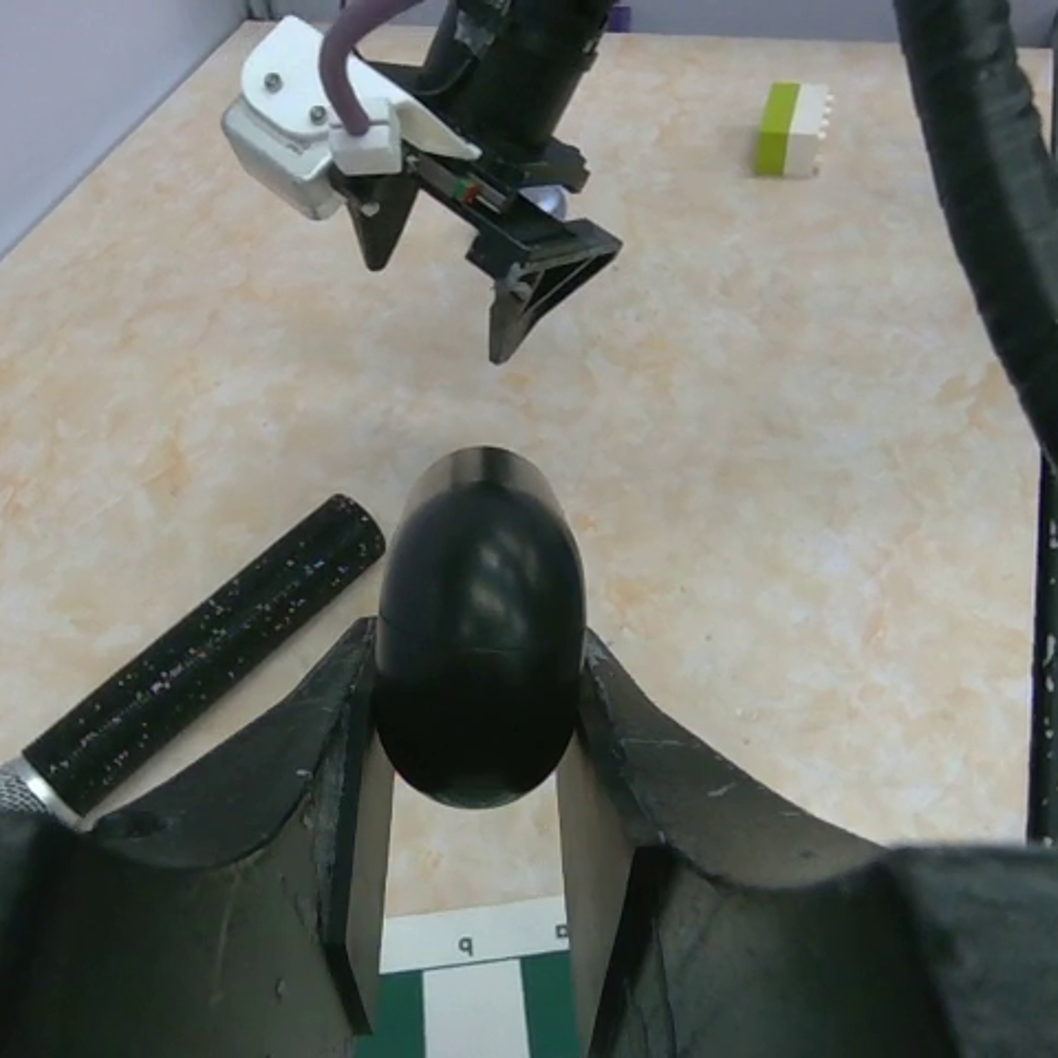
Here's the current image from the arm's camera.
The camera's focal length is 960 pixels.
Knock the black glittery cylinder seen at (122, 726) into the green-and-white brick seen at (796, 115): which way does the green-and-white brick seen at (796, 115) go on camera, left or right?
right
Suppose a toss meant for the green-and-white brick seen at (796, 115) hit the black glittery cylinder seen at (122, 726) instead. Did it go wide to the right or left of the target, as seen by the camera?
left
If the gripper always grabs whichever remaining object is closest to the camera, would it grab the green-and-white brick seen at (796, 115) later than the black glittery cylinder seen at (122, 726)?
yes
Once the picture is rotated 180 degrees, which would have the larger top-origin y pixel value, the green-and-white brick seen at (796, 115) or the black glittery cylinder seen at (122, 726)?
the green-and-white brick
